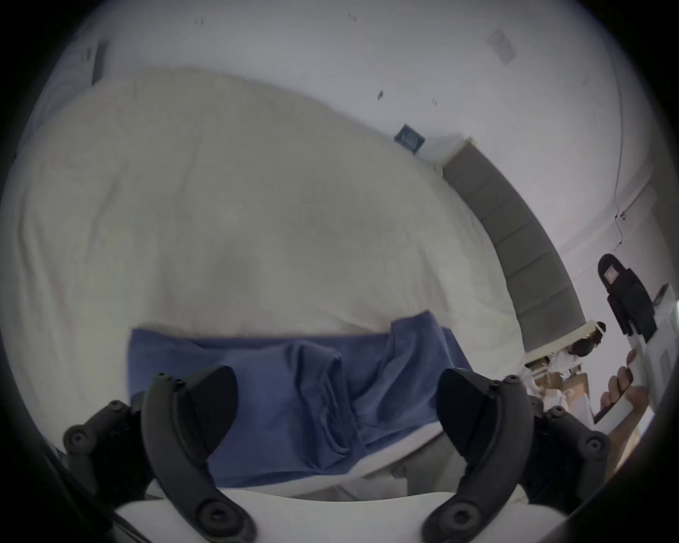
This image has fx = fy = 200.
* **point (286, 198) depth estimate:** 29 cm
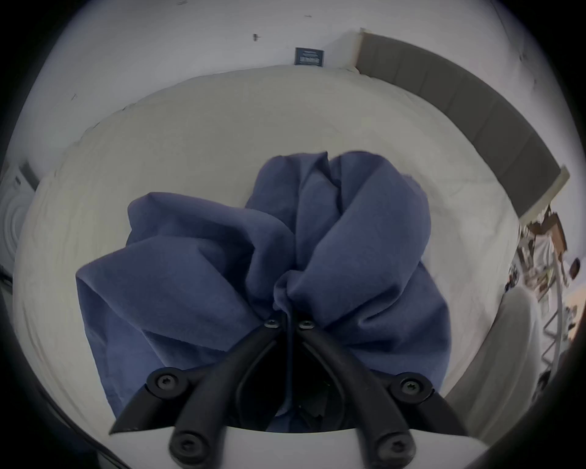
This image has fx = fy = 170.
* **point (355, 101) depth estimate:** 34 cm
